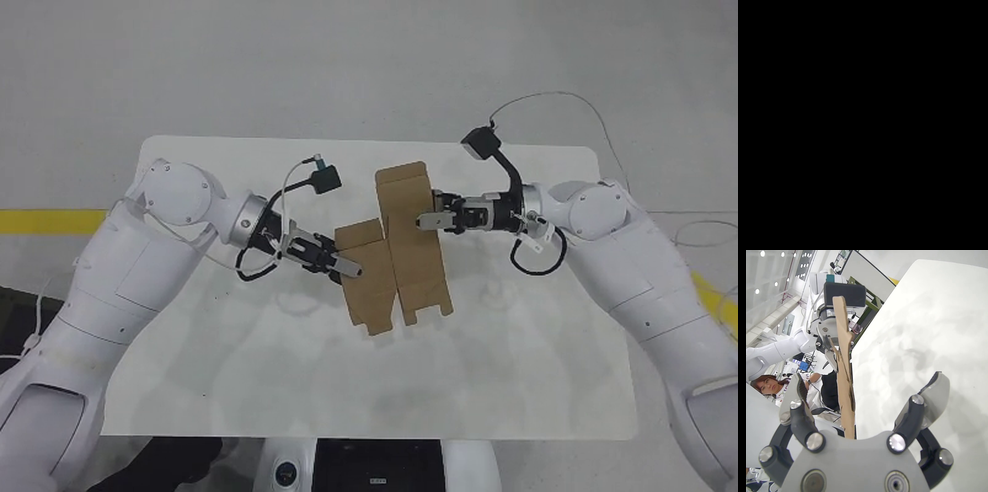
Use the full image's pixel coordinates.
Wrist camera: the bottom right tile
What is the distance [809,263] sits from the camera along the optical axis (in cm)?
457.4

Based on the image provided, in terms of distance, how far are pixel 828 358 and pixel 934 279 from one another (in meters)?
0.407

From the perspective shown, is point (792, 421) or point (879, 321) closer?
point (792, 421)

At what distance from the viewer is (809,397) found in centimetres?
95.4

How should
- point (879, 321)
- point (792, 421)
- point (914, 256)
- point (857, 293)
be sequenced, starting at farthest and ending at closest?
point (914, 256) → point (879, 321) → point (857, 293) → point (792, 421)

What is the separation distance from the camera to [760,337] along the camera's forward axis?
14.347ft

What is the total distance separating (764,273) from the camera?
3539 millimetres

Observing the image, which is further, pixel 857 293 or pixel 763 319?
pixel 763 319

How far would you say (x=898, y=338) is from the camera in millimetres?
390

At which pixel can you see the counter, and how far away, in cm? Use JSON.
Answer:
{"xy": [946, 330], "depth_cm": 25.3}

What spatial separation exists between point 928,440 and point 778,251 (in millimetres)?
7169

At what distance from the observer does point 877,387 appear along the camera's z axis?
416mm

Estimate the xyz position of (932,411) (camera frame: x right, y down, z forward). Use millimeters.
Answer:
(46, 28, 77)

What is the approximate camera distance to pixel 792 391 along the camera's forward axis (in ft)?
0.295

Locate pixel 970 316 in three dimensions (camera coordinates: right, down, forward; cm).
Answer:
(22.0, -11.4, 21.5)

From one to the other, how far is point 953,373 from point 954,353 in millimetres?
44

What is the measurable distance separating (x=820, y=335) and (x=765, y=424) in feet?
1.207

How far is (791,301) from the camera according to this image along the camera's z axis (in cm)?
540.5

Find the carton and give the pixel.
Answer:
[844,378]
